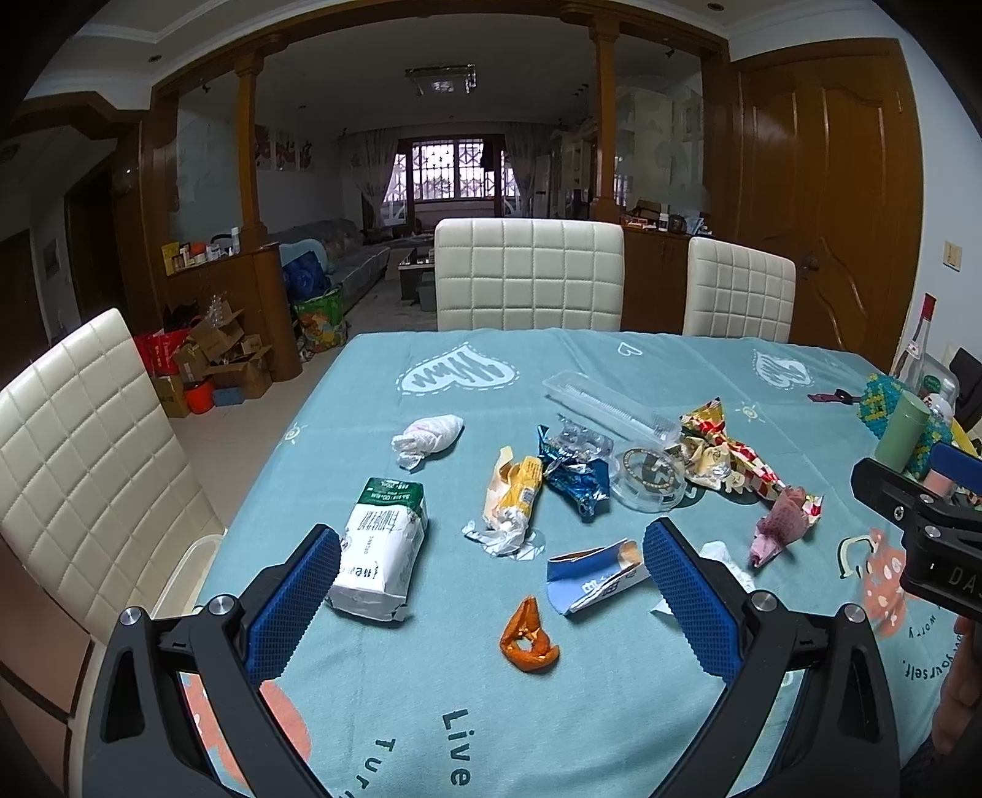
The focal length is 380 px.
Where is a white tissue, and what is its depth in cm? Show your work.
Location: (428, 436)
Edge pixels: (416, 420), (436, 452)
Size in the image = sqrt((436 - 416)^2 + (452 - 420)^2) = 38 px
Actual size ≈ 3.8 cm
Distance from the camera = focal length * actual size / size in the image = 380 * 3.8 / 38 = 38.0 cm
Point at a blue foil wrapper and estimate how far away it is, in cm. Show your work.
Location: (584, 480)
Edge pixels: (551, 486), (582, 454)
Size in the image = sqrt((582 - 551)^2 + (486 - 454)^2) = 45 px
Actual size ≈ 4.0 cm
Distance from the camera = focal length * actual size / size in the image = 380 * 4.0 / 45 = 33.8 cm
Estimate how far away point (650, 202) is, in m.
2.029
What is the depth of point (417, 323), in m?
2.920
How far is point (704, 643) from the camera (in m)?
0.066
